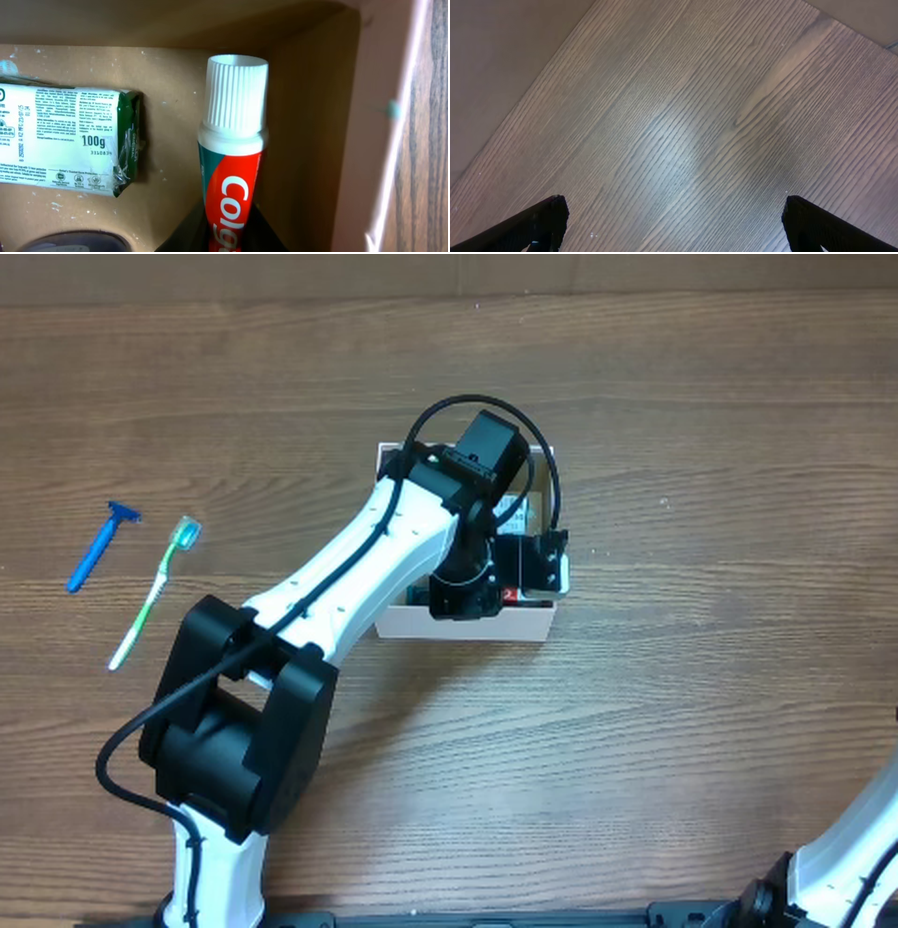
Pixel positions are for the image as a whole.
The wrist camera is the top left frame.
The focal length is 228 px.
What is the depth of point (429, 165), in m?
0.15
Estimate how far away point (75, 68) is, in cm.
13.2
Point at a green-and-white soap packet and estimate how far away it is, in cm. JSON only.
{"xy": [63, 136], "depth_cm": 10.1}
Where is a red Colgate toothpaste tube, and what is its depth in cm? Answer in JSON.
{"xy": [232, 162], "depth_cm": 6.2}
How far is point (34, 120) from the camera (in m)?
0.10
